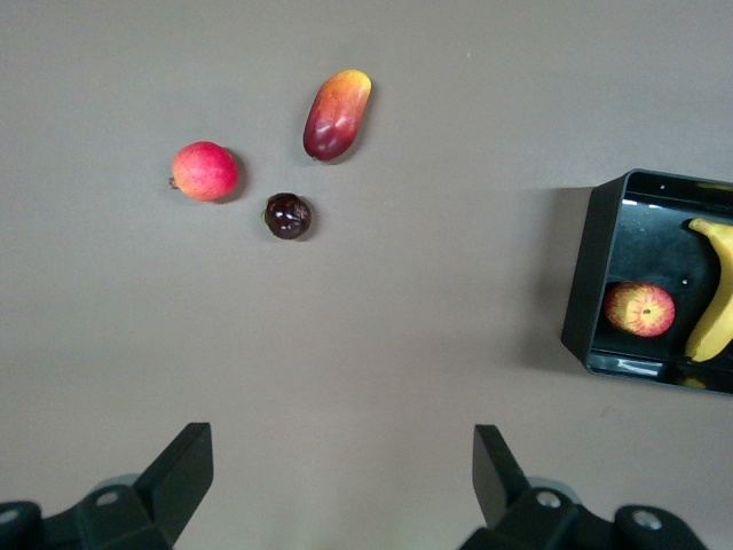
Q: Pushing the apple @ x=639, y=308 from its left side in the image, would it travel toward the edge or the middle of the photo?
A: the edge
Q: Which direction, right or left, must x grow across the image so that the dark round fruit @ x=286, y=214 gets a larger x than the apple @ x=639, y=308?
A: left
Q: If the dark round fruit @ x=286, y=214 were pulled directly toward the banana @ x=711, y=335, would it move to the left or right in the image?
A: right
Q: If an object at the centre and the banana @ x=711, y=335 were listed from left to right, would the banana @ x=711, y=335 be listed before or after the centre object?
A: after
